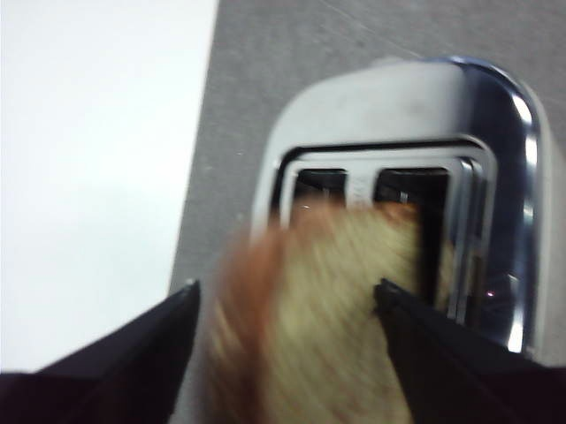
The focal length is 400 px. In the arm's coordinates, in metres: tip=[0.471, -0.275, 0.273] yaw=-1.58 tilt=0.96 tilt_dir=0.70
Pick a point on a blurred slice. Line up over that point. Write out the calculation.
Blurred slice: at (309, 319)
Spot straight below the gripper: (355, 301)
Offset right in the image ≈ -0.013 m
Offset up in the image ≈ -0.007 m
Image right, in the arm's axes = (cos(yaw), sin(yaw)) = (cos(-1.58), sin(-1.58)) = (-0.009, -1.000)
Image up, in the arm's axes = (-sin(yaw), cos(yaw)) = (1.000, -0.009)
Move = offset right × image right + offset up × image up = -0.013 × (-0.009, -1.000) + (-0.007) × (1.000, -0.009) = (-0.007, 0.013) m
New position = tip + move = (0.471, -0.275) + (-0.007, 0.013) = (0.464, -0.262) m
Length of the move = √((-0.007)² + 0.013²) = 0.015 m
Lined up to begin with (within 0.02 m)? 0.015 < 0.02, so yes
